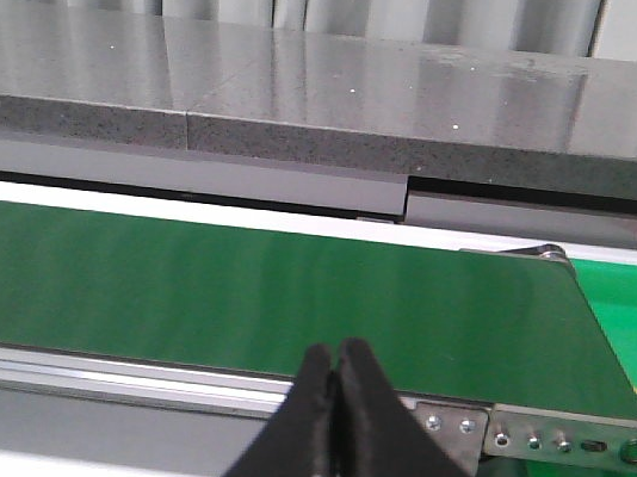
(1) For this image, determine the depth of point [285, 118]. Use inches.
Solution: Roughly 22.6 inches.
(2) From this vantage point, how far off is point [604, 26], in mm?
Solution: Point [604, 26] sits about 1058 millimeters away.
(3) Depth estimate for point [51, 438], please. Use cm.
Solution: It's about 33.3 centimeters away.
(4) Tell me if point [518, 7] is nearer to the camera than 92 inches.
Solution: yep
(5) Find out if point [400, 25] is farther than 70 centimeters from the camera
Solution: yep
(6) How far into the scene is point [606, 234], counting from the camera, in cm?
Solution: 59.1 centimeters.
